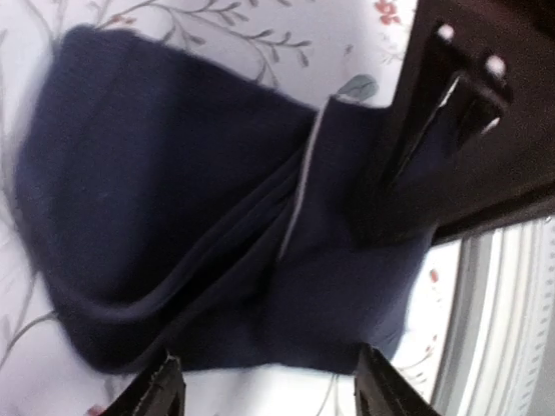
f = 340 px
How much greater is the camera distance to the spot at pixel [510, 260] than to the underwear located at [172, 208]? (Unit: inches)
approx. 3.2 inches
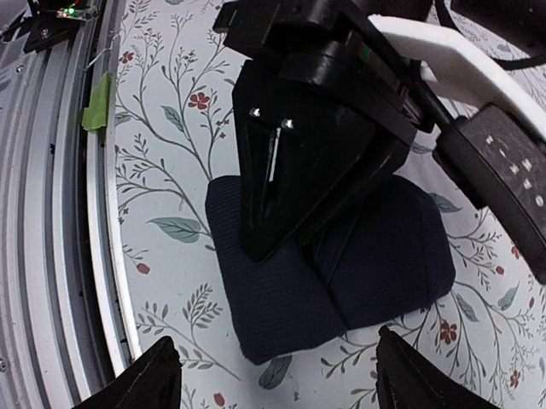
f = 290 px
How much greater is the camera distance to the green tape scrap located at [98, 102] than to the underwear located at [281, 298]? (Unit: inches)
approx. 3.6 inches
